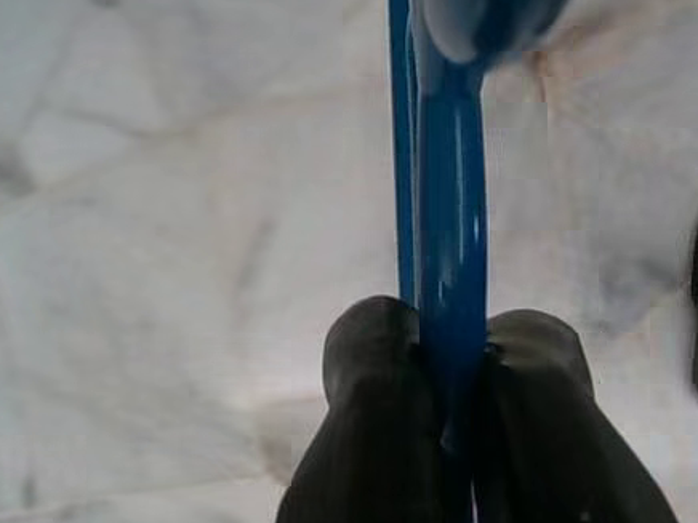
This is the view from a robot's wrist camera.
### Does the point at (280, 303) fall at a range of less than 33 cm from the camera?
no

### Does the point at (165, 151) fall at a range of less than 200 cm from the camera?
yes

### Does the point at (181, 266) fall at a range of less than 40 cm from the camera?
no

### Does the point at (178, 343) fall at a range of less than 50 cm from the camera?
no

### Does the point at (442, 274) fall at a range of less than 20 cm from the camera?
yes

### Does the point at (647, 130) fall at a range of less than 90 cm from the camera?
yes

